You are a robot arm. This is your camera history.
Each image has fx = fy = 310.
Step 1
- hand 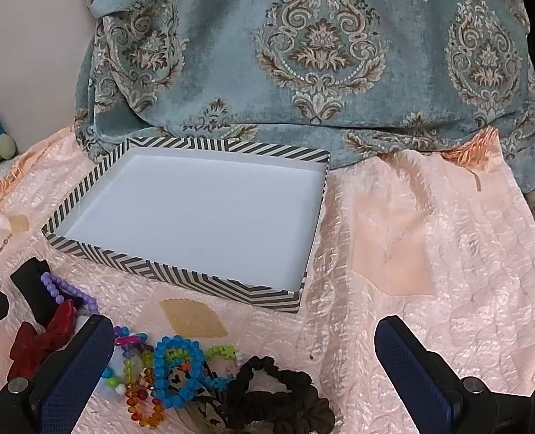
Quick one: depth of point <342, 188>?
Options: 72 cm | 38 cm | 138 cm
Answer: 38 cm
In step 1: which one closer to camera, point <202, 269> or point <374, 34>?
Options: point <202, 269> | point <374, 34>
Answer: point <202, 269>
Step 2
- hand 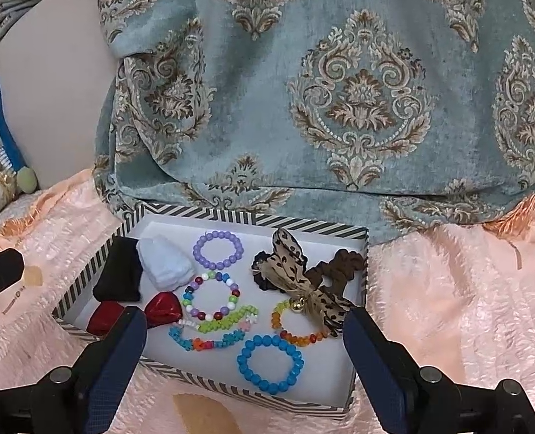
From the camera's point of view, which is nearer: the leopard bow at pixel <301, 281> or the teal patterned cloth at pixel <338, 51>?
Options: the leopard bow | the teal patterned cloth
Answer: the leopard bow
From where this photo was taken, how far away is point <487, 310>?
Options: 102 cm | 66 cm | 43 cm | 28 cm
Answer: 28 cm
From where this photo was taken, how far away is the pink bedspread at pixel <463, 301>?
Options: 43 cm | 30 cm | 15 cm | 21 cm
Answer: 30 cm
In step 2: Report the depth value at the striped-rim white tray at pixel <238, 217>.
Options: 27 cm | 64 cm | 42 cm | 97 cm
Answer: 42 cm
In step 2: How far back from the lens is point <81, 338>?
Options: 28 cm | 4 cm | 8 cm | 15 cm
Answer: 28 cm
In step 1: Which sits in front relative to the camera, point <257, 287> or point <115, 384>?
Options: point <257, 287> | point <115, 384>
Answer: point <115, 384>
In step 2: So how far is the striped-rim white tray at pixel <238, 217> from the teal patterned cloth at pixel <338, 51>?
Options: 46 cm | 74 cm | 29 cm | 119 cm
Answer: 29 cm
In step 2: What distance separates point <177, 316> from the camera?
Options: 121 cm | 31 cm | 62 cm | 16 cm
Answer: 31 cm
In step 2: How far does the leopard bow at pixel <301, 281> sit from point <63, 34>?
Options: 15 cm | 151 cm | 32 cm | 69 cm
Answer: 69 cm
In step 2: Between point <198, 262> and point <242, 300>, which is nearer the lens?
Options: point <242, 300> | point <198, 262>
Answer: point <242, 300>
